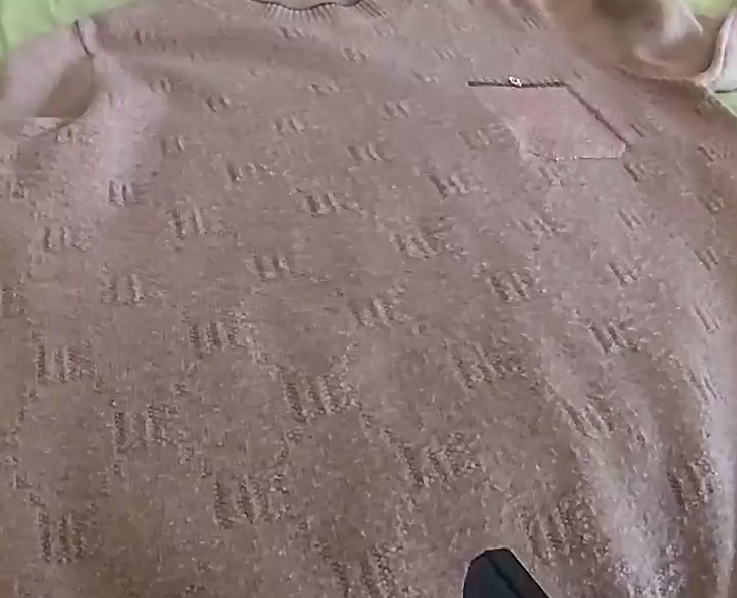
Prompt: Does point (726, 446) sit beyond the 55cm mark from the camera?
(A) Yes
(B) No
Response: B

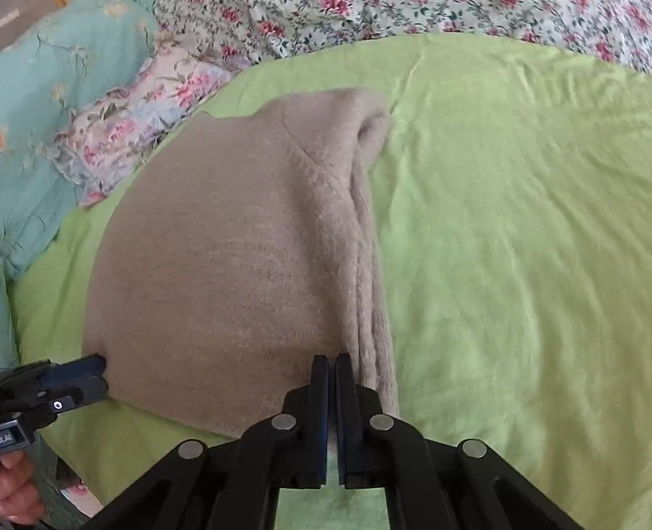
Prompt: Does point (192, 451) sit beyond the 13cm mark from the camera?
(A) Yes
(B) No
Response: B

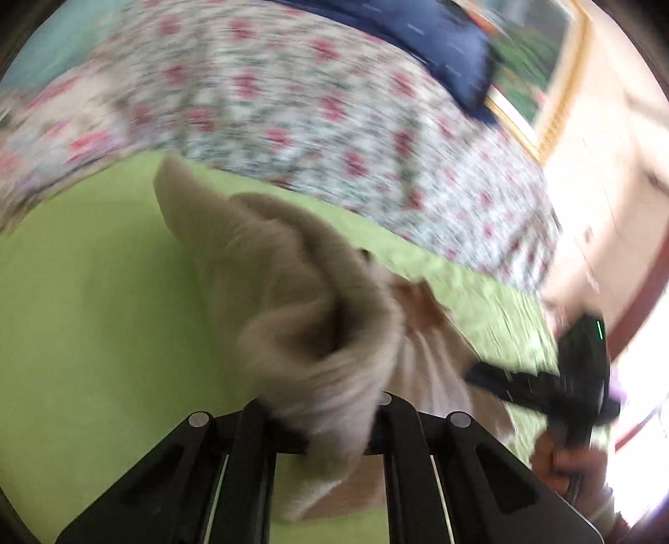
Prompt: Does point (371, 478) sit beyond the 10cm mark from the camera?
(A) No
(B) Yes
Response: B

